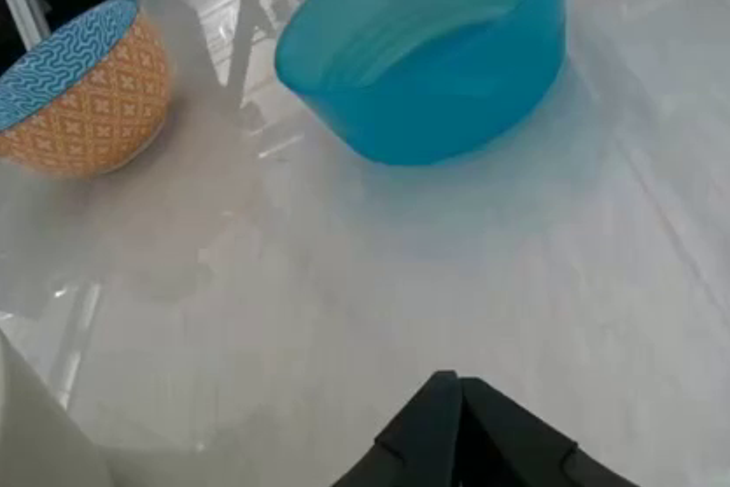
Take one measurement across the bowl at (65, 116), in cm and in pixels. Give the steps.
Actual span ≈ 10.3 cm
Edges: (9, 157), (160, 44)
Apparent span = √((160 - 9)² + (157 - 44)²) = 189 px
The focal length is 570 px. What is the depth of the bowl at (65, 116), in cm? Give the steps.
Distance from the camera = focal length · actual span / apparent span = 570 · 10.3 / 189 = 31.1 cm
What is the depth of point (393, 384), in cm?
16.8
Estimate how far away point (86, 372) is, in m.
0.233
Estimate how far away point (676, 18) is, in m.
0.212
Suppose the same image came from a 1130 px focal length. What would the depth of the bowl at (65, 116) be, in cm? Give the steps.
Distance from the camera = focal length · actual span / apparent span = 1130 · 10.3 / 189 = 61.6 cm
